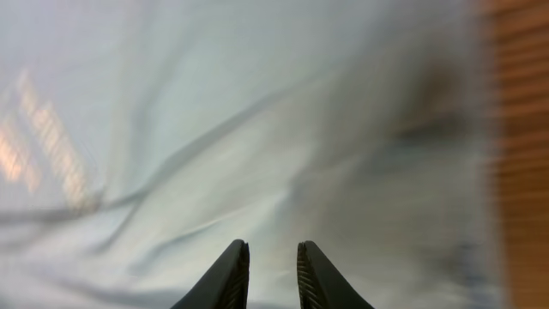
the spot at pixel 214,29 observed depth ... 13.4 centimeters
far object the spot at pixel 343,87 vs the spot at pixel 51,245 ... the spot at pixel 51,245
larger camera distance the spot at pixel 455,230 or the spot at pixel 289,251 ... the spot at pixel 289,251
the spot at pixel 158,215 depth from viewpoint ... 18.7 centimeters
